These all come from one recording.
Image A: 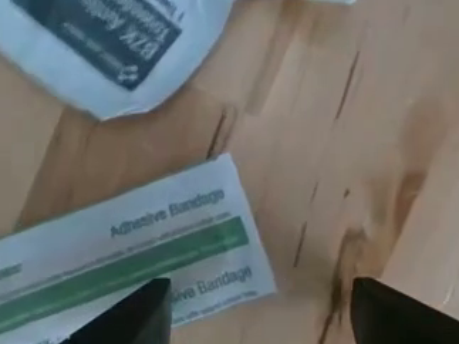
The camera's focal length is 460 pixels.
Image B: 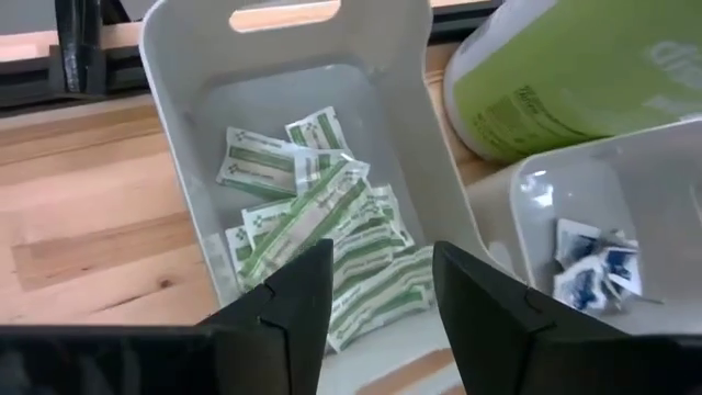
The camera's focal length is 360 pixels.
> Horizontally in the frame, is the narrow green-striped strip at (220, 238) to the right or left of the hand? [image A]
left
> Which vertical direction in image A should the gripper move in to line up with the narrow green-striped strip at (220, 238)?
up
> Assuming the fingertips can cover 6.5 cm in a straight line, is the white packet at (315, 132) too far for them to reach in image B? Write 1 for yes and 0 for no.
1
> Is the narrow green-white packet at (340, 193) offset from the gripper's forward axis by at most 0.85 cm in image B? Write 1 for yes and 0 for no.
0
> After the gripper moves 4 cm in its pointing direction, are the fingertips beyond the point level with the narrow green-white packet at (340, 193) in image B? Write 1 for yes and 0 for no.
0
